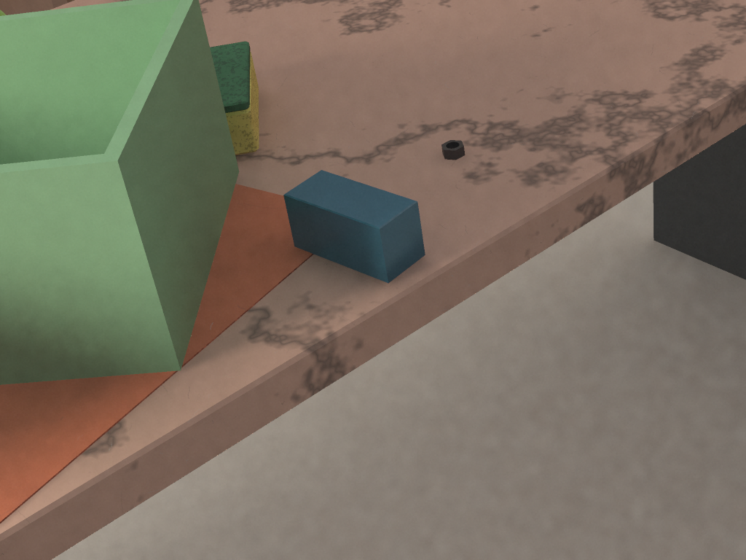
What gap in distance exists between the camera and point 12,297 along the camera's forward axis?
0.569 m

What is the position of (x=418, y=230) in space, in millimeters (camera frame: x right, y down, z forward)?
(24, -26, 632)

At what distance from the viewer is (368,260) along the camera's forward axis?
0.627m

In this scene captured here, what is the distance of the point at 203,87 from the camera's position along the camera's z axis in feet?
2.241

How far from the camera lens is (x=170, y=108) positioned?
613 mm

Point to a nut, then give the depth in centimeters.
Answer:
(453, 149), 72.5 centimeters

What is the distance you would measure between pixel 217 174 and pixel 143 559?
0.857 metres

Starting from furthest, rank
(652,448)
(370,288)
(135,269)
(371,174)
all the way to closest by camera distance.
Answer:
(652,448) > (371,174) > (370,288) > (135,269)

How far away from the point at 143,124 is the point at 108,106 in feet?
0.559

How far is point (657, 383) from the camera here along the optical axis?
1.560 meters

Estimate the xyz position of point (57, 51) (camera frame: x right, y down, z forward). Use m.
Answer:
(-0.188, -0.136, 0.704)

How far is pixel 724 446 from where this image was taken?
4.751 feet

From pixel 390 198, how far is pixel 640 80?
0.242 metres

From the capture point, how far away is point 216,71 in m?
0.797

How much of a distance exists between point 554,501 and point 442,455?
0.535 feet

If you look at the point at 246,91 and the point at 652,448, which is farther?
the point at 652,448

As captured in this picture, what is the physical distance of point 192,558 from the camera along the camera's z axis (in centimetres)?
142.2

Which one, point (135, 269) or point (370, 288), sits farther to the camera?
point (370, 288)
